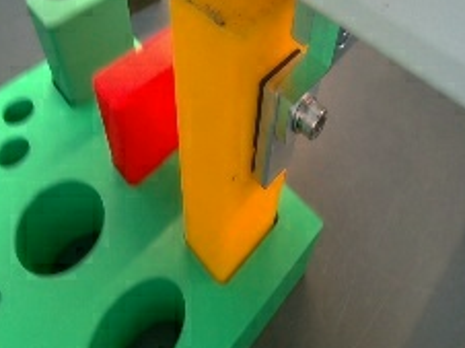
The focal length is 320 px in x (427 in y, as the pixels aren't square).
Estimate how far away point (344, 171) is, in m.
0.28
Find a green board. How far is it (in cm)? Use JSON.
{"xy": [42, 186], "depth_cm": 20.5}
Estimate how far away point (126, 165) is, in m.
0.20
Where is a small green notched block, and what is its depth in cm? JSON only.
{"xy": [81, 31], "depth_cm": 21.5}
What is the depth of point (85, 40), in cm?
22.1
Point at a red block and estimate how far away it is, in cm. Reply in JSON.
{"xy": [134, 93], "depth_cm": 17.2}
